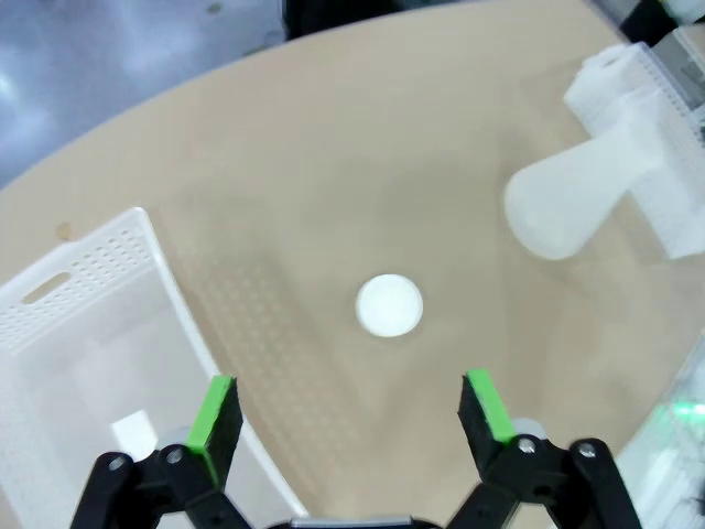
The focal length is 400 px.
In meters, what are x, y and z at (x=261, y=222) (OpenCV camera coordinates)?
(-0.080, -0.044, 0.348)

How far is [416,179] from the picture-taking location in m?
0.382

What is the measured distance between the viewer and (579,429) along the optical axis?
339 mm

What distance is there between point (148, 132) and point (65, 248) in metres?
0.171

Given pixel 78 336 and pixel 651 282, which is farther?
pixel 651 282

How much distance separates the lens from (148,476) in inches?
3.51

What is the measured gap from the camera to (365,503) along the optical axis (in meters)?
0.295

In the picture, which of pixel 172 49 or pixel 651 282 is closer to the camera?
pixel 651 282

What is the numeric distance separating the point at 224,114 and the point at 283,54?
10.7cm

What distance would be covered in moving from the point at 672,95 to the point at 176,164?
0.702m

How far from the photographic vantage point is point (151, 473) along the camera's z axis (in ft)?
0.297

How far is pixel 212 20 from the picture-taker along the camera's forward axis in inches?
61.98

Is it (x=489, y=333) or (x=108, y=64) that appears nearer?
(x=489, y=333)

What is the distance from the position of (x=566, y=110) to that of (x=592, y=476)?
513 mm

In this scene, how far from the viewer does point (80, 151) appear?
1.113 feet

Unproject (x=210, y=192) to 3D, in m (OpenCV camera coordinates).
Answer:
(-0.130, -0.073, 0.348)

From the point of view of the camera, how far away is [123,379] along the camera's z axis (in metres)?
0.291
